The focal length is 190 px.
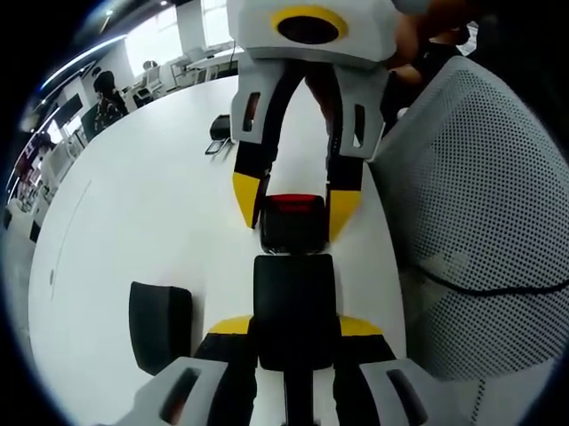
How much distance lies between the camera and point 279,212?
0.450 ft

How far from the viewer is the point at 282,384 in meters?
0.097

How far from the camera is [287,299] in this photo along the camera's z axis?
0.096 meters

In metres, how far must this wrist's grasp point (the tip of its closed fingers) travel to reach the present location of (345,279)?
0.046

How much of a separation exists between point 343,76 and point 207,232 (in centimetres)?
16.1

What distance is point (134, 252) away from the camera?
0.479ft

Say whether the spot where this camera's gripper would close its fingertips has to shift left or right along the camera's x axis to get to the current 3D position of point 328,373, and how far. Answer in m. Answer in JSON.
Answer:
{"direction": "right", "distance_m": 0.022}

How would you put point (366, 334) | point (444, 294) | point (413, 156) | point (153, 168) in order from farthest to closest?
point (153, 168)
point (413, 156)
point (444, 294)
point (366, 334)

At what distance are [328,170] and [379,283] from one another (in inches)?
3.75

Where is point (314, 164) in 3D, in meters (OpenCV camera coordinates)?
(0.024, -0.067, 0.200)

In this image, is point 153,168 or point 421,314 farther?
point 153,168

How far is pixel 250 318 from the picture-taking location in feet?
0.312

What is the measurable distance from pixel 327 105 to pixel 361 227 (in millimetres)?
107

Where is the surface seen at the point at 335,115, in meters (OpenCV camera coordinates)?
(0.027, -0.070, 0.104)

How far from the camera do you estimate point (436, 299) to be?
11.5 cm

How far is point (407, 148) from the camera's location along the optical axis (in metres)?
0.158

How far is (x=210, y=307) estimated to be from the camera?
0.125m

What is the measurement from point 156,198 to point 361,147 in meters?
0.221

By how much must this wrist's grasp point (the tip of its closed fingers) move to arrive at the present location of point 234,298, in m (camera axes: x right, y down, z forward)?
(-0.048, -0.003, 0.014)

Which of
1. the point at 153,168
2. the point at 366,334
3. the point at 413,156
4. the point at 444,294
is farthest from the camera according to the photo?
the point at 153,168

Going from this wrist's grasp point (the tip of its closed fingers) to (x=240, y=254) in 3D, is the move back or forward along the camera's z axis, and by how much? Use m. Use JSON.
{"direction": "forward", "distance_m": 0.032}

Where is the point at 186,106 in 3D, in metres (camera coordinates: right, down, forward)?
(-0.254, -0.284, 0.330)

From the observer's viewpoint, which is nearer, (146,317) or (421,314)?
(146,317)

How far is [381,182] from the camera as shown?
0.198 m

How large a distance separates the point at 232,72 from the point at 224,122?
230.3 centimetres

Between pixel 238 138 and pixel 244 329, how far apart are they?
0.383 ft

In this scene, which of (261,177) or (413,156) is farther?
(413,156)
